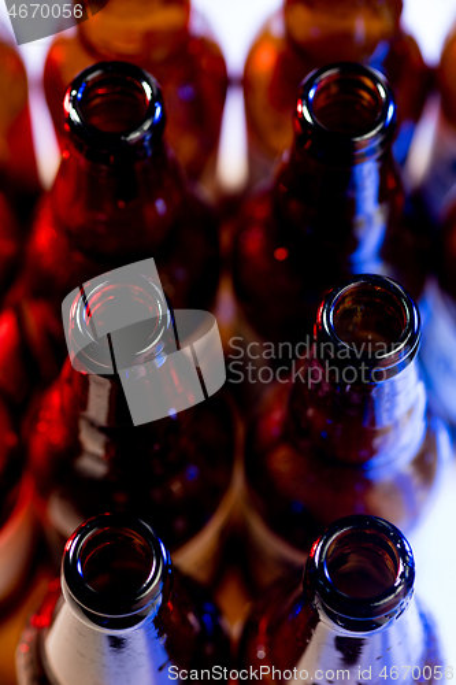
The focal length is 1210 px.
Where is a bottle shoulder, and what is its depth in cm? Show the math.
Location: (327, 478)
Endpoints: (245, 465), (440, 484)
Size in the image = √((440 − 245)² + (484 − 465)²) = 196 px
Real size ≈ 5.7 cm
Depth = focal length × real size / size in the image = 1210 × 5.7 / 196 = 35.2 cm
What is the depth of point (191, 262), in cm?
37.5
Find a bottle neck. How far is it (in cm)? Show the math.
Location: (343, 165)
Endpoints: (340, 258), (343, 63)
Size in the image = √((343 − 340)² + (258 − 63)²) = 195 px
Real size ≈ 5.4 cm
Depth = focal length × real size / size in the image = 1210 × 5.4 / 195 = 33.5 cm
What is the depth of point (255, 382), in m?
0.417
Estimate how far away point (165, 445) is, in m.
0.340
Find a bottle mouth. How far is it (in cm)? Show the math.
Location: (362, 573)
Endpoints: (358, 515), (366, 630)
Size in the image = √((366 − 358)² + (630 − 515)²) = 115 px
Real size ≈ 2.7 cm
Depth = focal length × real size / size in the image = 1210 × 2.7 / 115 = 28.4 cm
